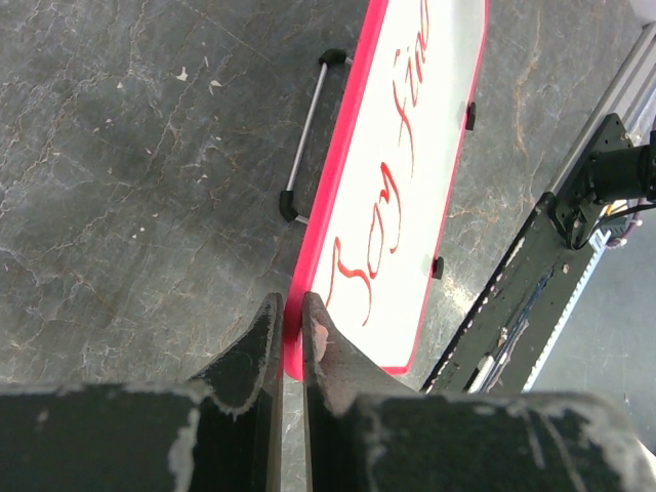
<question>What's the depth to the spot at (510, 35)?</question>
<answer>around 51.8 centimetres</answer>
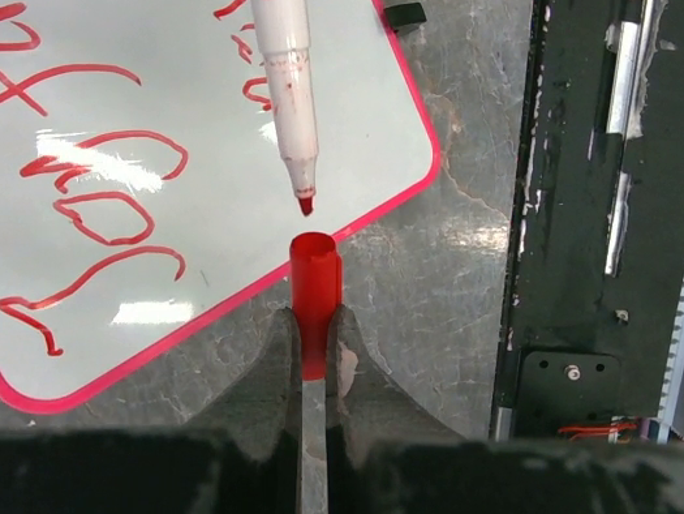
<question>What's the depth to the spot at (598, 496)?</question>
<answer>around 3.2 centimetres</answer>
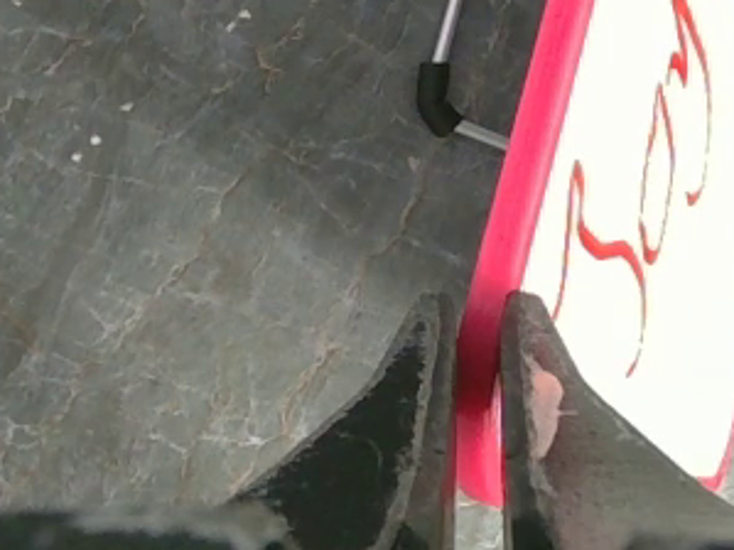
<question>What's the depth to the spot at (33, 391)?</question>
<answer>around 31.8 centimetres</answer>
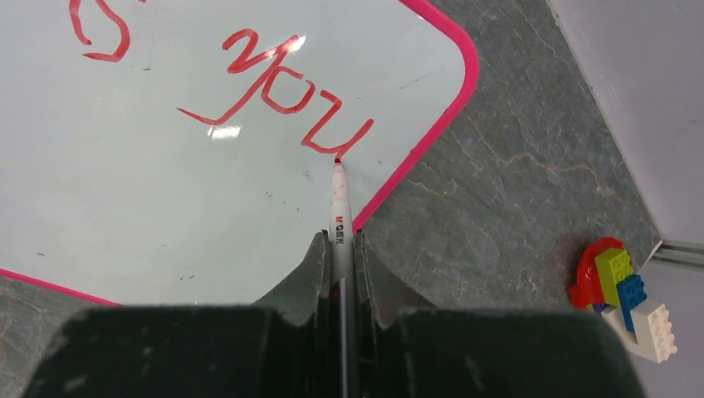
<question>What's the depth to the spot at (703, 166)?</question>
<answer>around 44.2 centimetres</answer>
